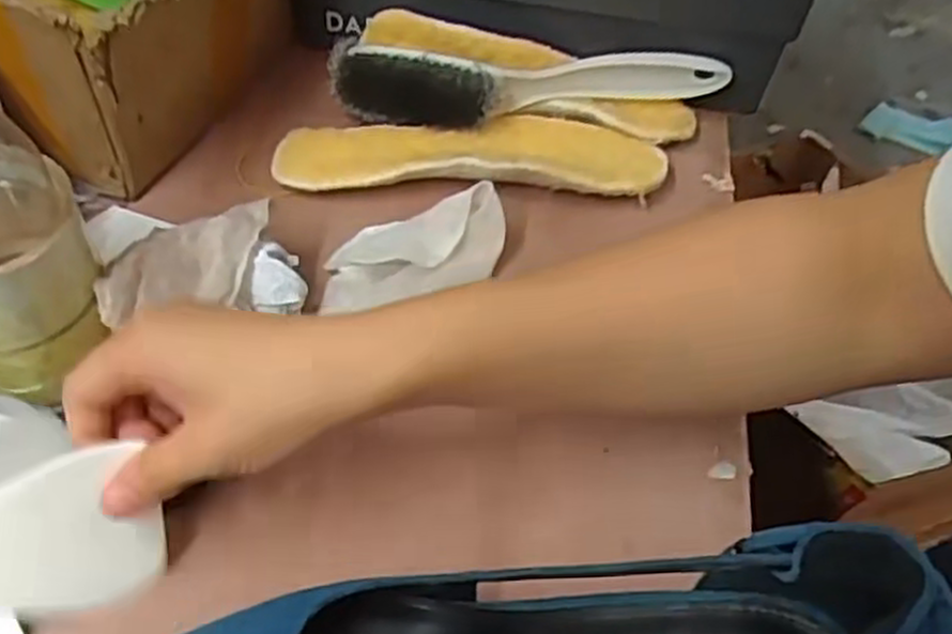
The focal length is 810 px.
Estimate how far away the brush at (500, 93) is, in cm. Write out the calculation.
Edges: (329, 73), (728, 85)
Real span across the view ≈ 23.3 cm
Span in pixels = √((728 - 329)² + (85 - 73)²) = 399 px
Distance from the camera = focal length · real span / span in pixels = 810 · 23.3 / 399 = 47.3 cm
